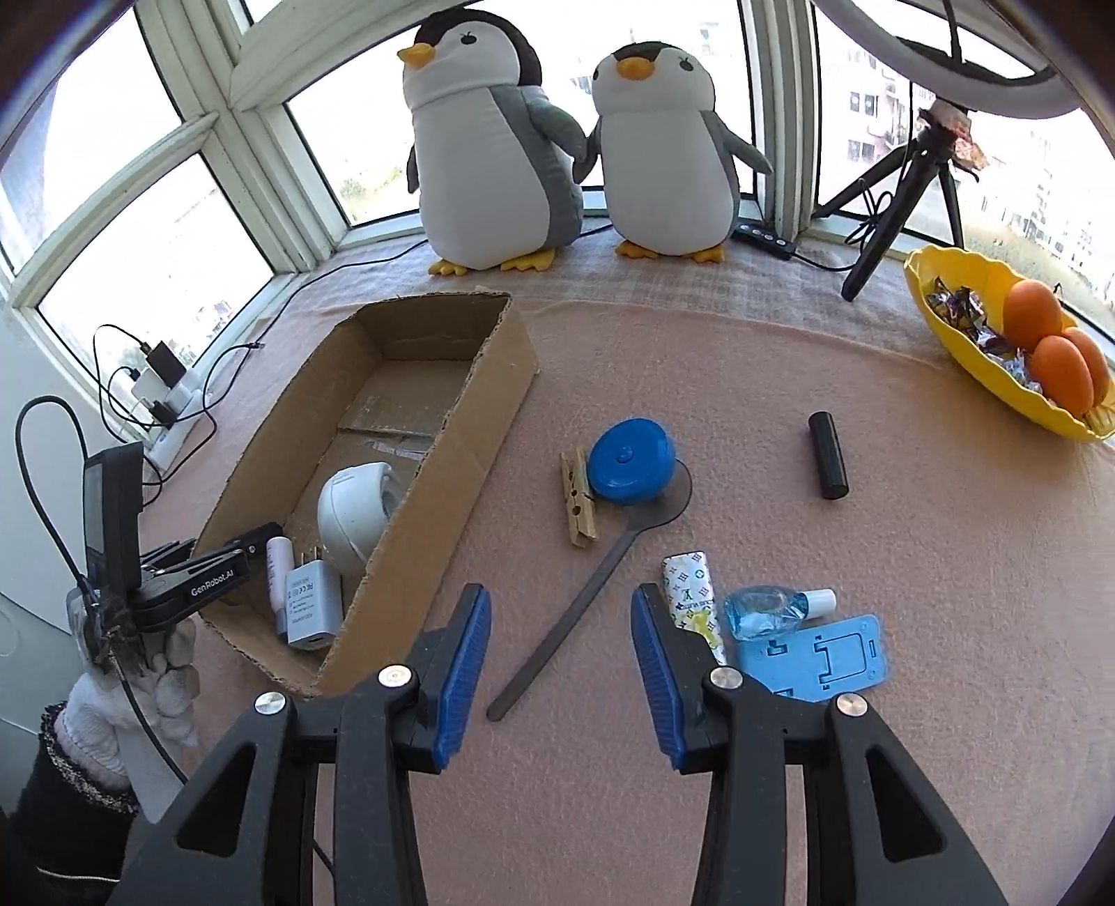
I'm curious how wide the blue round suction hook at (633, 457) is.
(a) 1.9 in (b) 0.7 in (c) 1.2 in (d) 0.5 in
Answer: a
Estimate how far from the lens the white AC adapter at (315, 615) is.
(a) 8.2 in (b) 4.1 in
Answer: a
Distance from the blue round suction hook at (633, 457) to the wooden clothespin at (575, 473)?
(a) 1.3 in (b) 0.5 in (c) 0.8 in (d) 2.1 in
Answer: a
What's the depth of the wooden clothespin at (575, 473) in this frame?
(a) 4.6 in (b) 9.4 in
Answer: b
